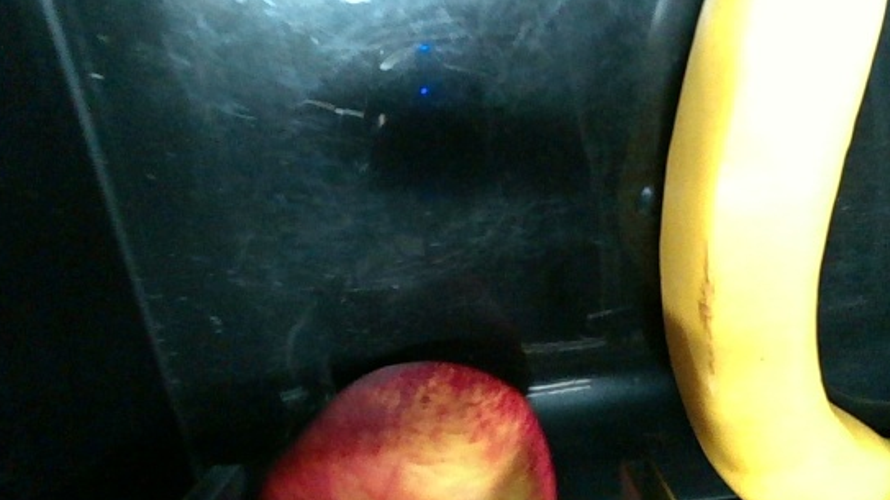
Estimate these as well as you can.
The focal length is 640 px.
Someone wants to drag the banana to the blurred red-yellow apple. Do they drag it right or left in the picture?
left
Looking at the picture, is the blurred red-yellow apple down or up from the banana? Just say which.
down
